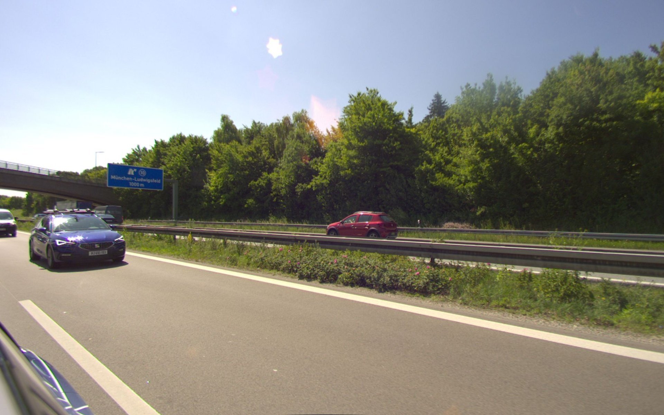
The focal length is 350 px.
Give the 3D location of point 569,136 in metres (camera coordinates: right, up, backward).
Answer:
(16.08, 4.52, -22.92)

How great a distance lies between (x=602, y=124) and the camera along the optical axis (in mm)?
21653

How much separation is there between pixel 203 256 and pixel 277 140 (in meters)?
43.1

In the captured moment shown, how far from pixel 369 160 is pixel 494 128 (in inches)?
438

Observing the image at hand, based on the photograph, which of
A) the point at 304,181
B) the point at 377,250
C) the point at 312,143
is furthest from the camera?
the point at 312,143

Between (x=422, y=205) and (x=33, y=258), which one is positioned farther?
(x=422, y=205)

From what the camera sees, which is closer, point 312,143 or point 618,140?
point 618,140

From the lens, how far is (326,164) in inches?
1476

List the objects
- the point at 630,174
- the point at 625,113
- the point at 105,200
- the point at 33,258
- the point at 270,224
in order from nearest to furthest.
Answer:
1. the point at 33,258
2. the point at 625,113
3. the point at 630,174
4. the point at 270,224
5. the point at 105,200

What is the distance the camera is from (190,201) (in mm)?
57817

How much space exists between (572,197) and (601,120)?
5.22 m

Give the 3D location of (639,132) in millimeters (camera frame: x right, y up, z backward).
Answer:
(18665, 4290, -20581)

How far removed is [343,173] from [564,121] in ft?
61.7

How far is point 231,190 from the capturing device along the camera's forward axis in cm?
5091

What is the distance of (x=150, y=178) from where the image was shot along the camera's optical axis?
176 ft

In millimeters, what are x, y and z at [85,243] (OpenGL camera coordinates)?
(-8074, -1201, -11571)

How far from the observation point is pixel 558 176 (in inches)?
951

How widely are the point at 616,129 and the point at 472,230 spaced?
10310 millimetres

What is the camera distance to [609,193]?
894 inches

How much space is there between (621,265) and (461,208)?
2559cm

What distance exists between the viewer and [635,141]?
83.4 feet

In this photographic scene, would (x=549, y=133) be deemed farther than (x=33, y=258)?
Yes

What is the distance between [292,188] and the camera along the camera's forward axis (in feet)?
133
